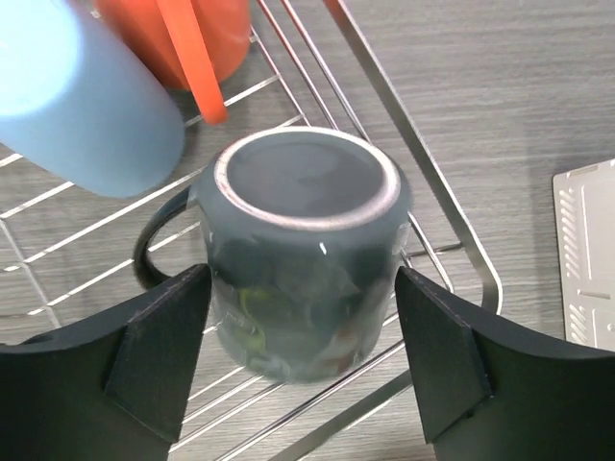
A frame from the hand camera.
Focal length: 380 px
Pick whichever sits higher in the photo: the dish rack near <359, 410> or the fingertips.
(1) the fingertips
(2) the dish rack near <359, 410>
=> (1) the fingertips
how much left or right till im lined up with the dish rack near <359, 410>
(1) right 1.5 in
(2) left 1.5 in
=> (1) right 1.5 in
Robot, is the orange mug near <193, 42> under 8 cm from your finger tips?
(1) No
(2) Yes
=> (1) No
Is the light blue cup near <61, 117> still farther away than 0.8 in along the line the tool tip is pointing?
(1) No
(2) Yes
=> (2) Yes
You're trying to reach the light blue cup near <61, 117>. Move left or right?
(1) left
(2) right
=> (1) left
